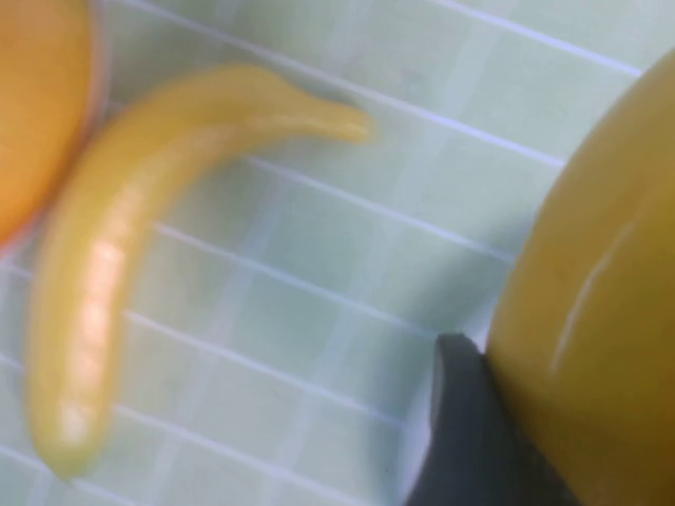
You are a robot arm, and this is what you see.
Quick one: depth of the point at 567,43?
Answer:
249 mm.
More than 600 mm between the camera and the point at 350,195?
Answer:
No.
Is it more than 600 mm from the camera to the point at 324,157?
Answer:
No.
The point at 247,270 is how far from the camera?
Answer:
255 mm.
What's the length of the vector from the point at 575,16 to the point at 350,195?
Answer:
109 mm.
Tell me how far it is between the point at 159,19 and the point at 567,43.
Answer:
157 mm.
